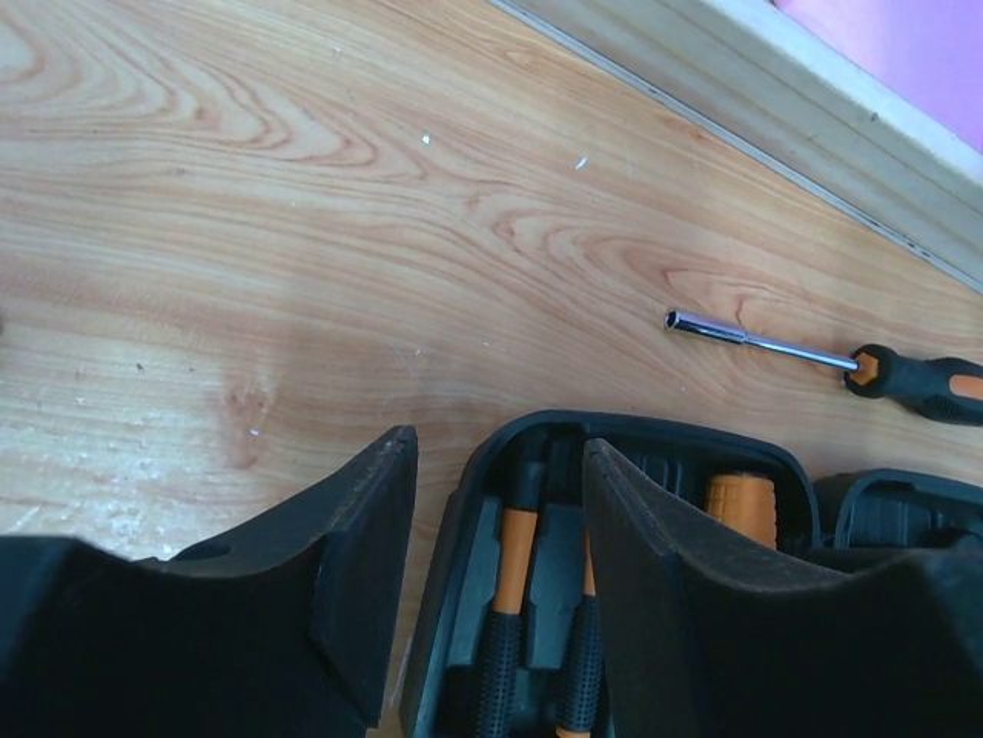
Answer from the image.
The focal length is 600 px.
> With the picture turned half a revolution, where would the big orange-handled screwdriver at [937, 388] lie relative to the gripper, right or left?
left
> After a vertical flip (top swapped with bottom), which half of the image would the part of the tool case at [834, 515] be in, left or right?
right
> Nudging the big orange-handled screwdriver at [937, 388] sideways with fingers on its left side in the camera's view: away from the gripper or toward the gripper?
away from the gripper
